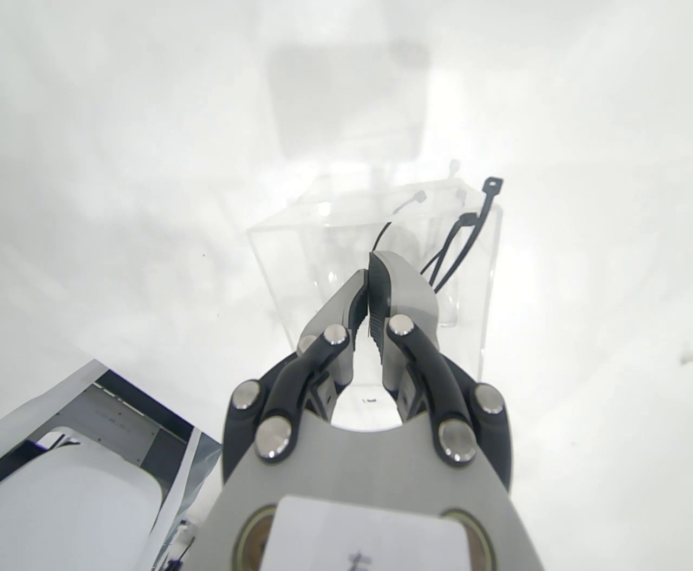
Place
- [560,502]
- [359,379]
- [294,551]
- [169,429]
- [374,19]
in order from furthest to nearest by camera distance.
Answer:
1. [169,429]
2. [560,502]
3. [359,379]
4. [374,19]
5. [294,551]

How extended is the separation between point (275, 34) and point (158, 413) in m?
0.77

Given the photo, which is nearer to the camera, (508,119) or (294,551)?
(294,551)

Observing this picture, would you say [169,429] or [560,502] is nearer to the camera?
[560,502]

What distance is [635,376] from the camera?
15.7cm

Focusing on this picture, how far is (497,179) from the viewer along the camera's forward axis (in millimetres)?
112

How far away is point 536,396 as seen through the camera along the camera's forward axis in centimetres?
17.8

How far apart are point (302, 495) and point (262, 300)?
13.4 centimetres

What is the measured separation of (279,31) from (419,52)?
5.7cm

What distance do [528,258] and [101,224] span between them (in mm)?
255

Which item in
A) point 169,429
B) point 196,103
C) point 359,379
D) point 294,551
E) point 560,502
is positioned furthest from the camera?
point 169,429

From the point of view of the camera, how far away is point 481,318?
0.15 meters

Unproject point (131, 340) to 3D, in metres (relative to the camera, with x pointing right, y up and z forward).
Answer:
(-0.200, -0.063, 0.205)

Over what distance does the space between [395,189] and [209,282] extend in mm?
140

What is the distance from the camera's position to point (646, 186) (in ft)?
0.35

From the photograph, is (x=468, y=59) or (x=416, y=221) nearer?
(x=468, y=59)

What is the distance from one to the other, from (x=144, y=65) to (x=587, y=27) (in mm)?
180

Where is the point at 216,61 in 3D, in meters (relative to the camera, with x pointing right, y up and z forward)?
(-0.065, 0.089, 0.104)

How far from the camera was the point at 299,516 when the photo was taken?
0.150 ft

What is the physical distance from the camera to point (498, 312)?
0.15 meters

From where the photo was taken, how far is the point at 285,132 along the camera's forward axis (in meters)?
0.11

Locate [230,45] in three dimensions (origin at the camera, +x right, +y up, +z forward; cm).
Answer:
(-5.7, 9.3, 10.1)

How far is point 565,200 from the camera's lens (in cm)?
11.3
